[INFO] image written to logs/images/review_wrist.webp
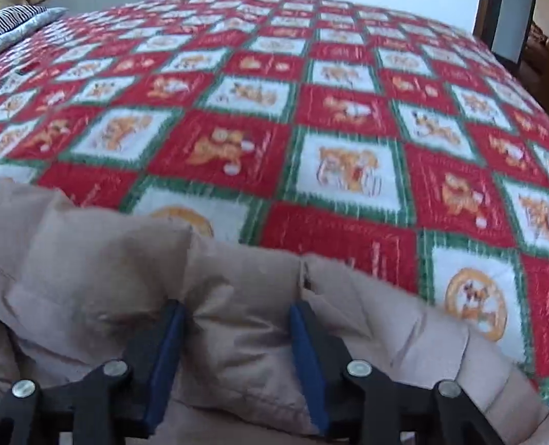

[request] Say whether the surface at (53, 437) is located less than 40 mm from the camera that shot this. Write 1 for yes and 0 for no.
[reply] 0
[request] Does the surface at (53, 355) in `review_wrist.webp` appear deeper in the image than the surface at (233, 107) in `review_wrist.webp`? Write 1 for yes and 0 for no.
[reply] 0
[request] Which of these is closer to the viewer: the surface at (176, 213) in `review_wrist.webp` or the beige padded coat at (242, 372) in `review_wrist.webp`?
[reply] The beige padded coat at (242, 372) in `review_wrist.webp`
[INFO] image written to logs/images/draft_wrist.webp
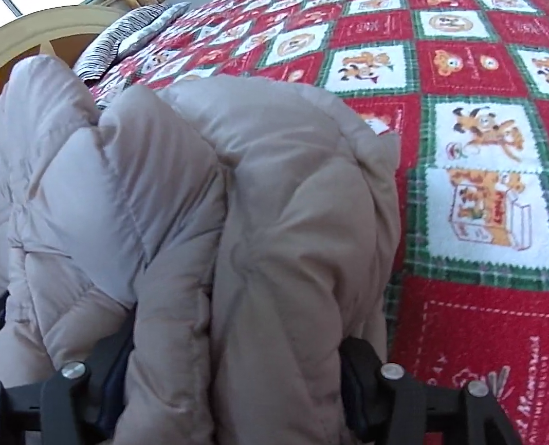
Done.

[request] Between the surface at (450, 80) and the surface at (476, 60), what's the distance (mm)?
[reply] 48 mm
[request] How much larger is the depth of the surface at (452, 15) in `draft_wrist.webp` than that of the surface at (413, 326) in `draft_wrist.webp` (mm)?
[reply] 137 mm
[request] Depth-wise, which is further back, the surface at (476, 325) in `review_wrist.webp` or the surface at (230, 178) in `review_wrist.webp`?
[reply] The surface at (230, 178) in `review_wrist.webp`
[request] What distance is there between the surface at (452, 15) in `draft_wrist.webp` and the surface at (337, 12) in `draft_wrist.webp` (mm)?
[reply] 170 mm
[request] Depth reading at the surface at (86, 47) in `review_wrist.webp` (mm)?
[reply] 470 mm
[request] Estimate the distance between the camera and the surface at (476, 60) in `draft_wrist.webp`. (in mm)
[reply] 207 mm
